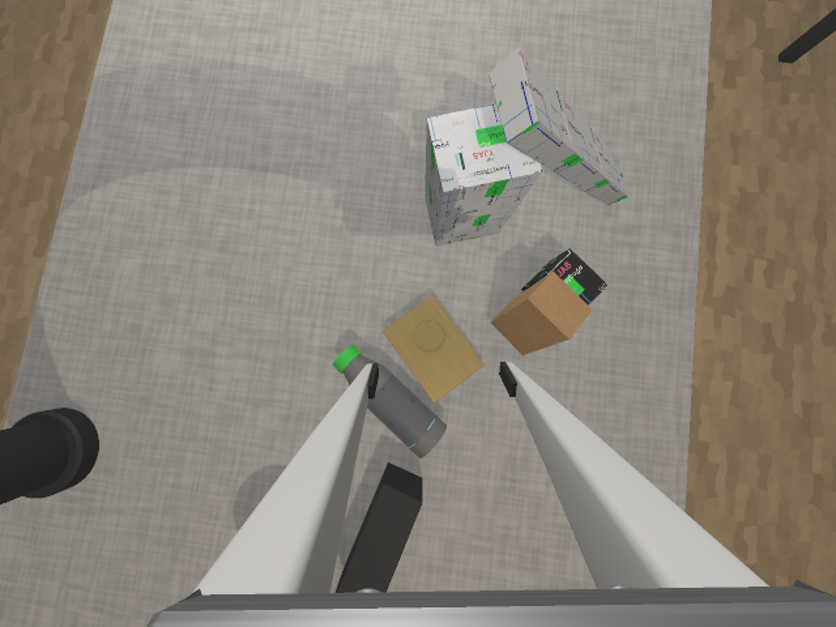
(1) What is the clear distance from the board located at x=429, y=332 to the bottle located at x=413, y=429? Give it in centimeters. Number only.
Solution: 0.7
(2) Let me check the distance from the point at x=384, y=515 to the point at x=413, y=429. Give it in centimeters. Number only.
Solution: 7.9
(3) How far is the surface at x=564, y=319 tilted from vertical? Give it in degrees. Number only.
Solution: 72
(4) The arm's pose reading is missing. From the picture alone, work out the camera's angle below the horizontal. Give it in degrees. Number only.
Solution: 85
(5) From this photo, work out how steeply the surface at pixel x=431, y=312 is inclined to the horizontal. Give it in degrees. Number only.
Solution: 0
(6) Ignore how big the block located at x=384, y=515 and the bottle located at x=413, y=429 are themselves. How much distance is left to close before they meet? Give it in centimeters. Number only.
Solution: 2.6
